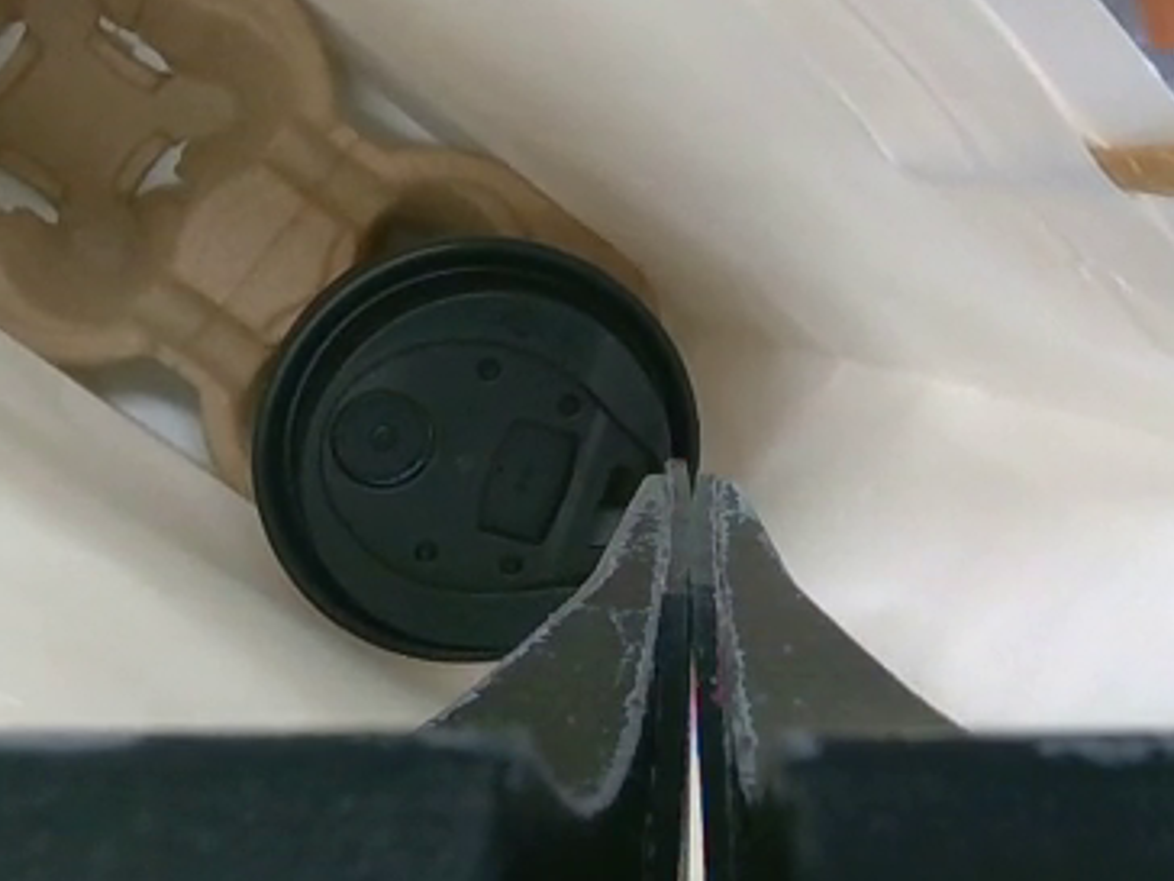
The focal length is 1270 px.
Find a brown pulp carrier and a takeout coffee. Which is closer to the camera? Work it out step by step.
Brown pulp carrier: pixel (40, 88), depth ≈ 31.1 cm
Takeout coffee: pixel (462, 446), depth ≈ 24.0 cm
Compare the depths: 24.0 < 31.1
Closer: takeout coffee
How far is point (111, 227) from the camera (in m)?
0.319
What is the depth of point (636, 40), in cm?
19.0
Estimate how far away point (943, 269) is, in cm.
19.0
